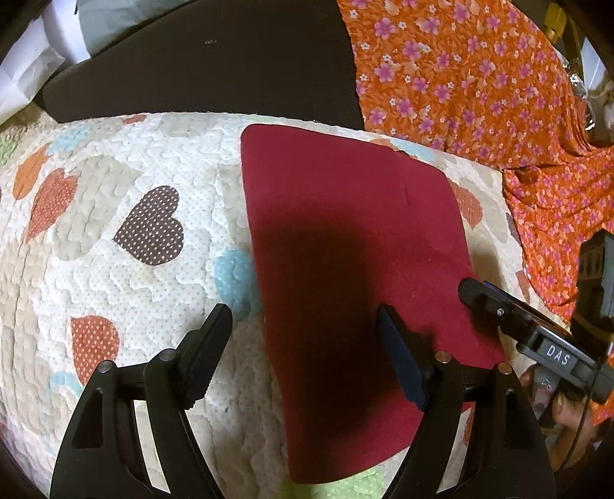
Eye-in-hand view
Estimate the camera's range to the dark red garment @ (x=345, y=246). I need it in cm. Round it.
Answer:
15 centimeters
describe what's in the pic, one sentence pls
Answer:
A folded dark red cloth lies on a white quilted cover with colorful printed shapes, with black gripper fingers in front and an orange floral fabric at the top right.
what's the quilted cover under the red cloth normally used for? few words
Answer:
Covering a bed
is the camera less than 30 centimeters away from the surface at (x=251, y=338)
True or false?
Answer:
true
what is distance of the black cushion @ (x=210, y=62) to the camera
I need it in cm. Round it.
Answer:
23 centimeters
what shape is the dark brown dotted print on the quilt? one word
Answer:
Heart
